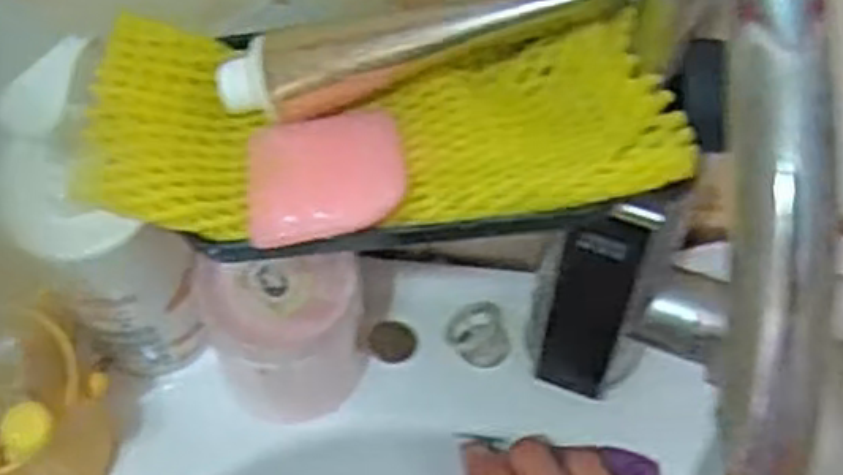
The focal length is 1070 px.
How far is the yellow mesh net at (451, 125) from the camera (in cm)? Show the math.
Endpoints: (80, 132), (689, 125)
Actual span ≈ 23.0 cm
Apparent span = √((689 - 80)² + (132 - 125)²) = 609 px
Depth = focal length × actual span / apparent span = 1070 × 23.0 / 609 = 40.4 cm
